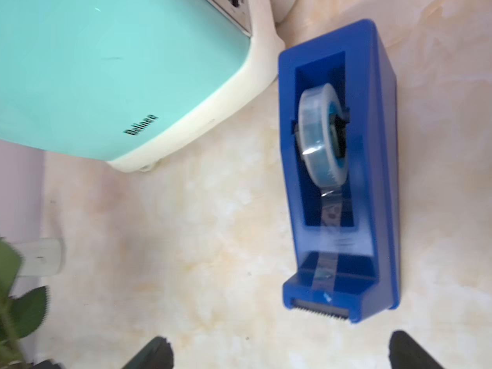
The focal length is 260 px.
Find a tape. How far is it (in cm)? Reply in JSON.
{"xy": [321, 137], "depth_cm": 12.7}
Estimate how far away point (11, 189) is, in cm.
55.9
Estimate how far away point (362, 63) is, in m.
0.135
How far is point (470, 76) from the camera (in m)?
0.167
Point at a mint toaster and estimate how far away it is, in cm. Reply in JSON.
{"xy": [94, 66], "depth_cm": 18.1}
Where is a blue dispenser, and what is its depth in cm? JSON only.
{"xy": [342, 59], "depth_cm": 14.5}
